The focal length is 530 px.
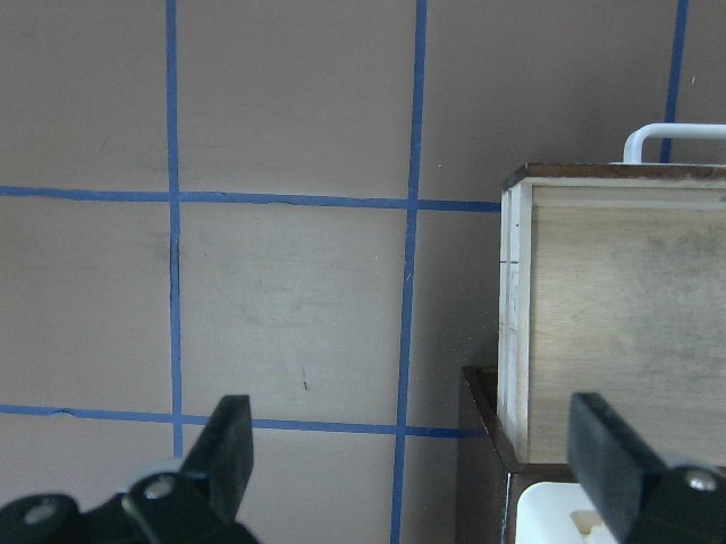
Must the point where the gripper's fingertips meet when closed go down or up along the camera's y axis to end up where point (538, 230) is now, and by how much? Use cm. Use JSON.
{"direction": "up", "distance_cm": 7.0}

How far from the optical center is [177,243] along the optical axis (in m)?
0.533

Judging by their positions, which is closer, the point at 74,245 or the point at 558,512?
the point at 558,512

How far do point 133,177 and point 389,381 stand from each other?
0.329m

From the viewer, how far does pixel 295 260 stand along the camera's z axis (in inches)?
20.91

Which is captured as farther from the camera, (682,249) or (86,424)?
(86,424)

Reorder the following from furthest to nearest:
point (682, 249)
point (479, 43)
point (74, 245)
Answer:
1. point (74, 245)
2. point (479, 43)
3. point (682, 249)

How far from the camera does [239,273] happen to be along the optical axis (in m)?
0.535

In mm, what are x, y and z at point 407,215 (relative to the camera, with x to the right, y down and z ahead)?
(35, -54, 522)

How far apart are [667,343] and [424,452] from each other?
0.855ft

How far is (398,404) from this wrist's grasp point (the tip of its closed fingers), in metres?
0.400

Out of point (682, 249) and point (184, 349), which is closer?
point (682, 249)

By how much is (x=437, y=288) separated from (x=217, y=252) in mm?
224

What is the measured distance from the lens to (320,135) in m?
0.514

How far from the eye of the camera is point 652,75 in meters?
0.497

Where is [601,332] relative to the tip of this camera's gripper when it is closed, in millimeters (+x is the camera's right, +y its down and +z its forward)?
(168, 10, 255)

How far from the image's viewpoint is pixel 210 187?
52.5cm

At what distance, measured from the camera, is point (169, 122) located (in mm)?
518

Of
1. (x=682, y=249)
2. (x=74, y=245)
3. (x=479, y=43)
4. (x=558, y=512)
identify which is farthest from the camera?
(x=74, y=245)

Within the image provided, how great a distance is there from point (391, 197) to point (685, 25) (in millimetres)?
315

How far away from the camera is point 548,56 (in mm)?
498

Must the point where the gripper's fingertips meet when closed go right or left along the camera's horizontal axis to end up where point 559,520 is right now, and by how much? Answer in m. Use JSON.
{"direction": "right", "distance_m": 0.093}

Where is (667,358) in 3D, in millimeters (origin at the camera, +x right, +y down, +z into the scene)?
(230, 69, 412)

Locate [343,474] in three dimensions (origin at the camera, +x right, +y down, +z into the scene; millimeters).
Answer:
(-31, 215, 559)

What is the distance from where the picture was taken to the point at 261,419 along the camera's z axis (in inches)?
21.82

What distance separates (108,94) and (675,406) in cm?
57.6

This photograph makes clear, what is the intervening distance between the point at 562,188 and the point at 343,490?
1.247 ft
